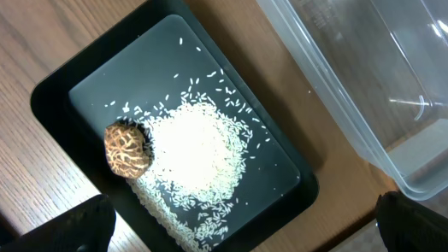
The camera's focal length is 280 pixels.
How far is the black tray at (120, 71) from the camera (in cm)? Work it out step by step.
Actual size ~ 28.4 cm
Edge pixels: (95, 41), (253, 246)
Size in the image = sqrt((253 - 95)**2 + (246 - 41)**2) = 259 px
Depth = focal length * actual size / size in the image = 280 * 28.4 / 259 = 30.7 cm
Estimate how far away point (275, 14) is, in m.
0.278
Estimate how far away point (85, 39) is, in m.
0.310
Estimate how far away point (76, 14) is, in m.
0.307
